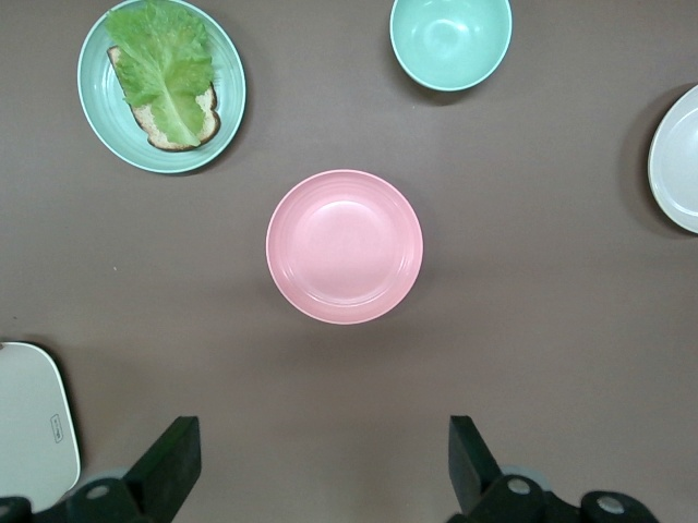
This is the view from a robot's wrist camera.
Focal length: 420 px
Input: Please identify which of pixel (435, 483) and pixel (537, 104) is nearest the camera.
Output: Pixel (537, 104) is nearer.
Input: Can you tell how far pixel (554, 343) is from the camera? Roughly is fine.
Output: Pixel (554, 343) sits about 58 centimetres away.
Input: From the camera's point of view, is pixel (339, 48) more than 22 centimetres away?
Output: yes
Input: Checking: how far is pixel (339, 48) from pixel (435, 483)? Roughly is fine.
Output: They're about 61 centimetres apart.
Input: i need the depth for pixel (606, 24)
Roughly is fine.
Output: About 51 centimetres.
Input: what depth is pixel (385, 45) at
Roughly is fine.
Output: 51 centimetres from the camera.
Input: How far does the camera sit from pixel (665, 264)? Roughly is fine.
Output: Looks like 56 centimetres.
